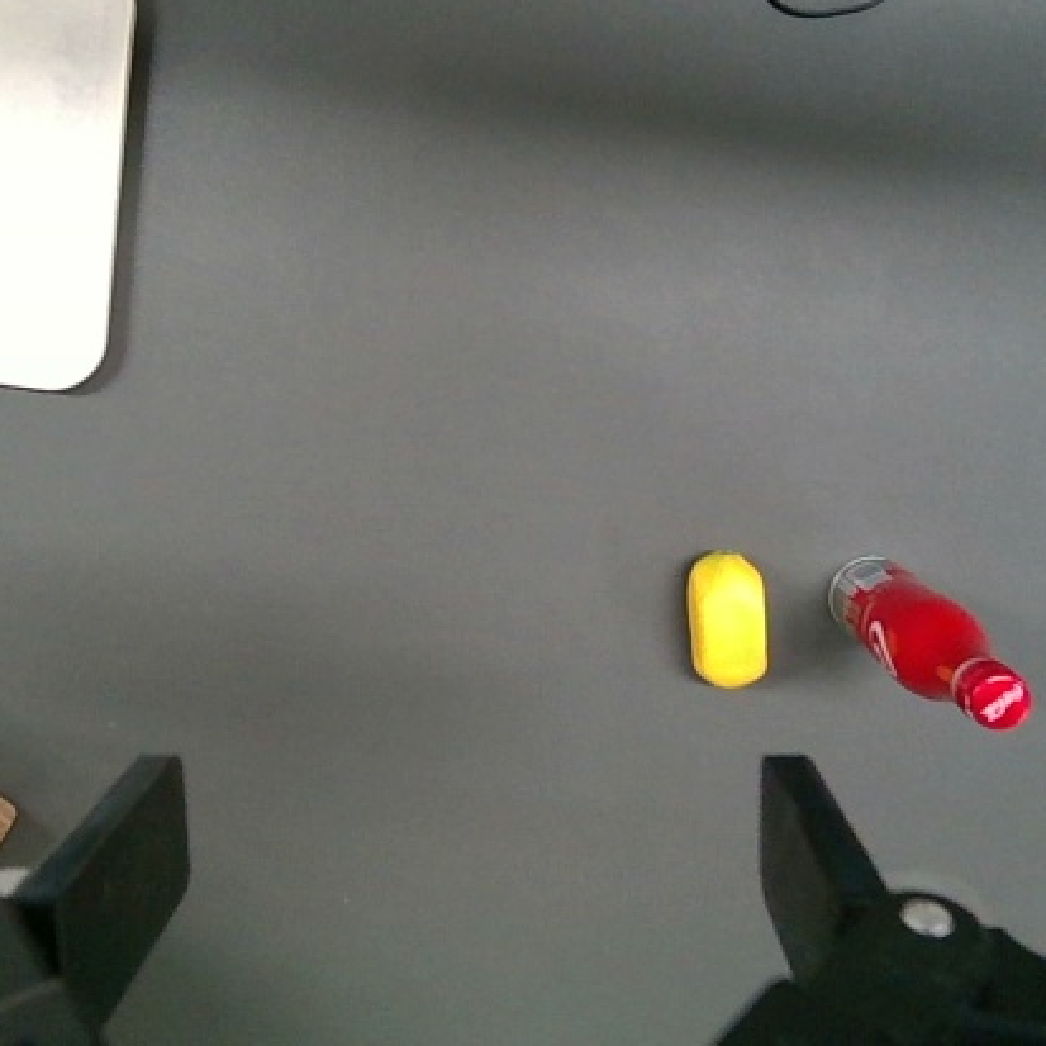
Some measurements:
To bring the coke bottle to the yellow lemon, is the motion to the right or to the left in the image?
Left
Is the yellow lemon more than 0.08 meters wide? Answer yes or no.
No
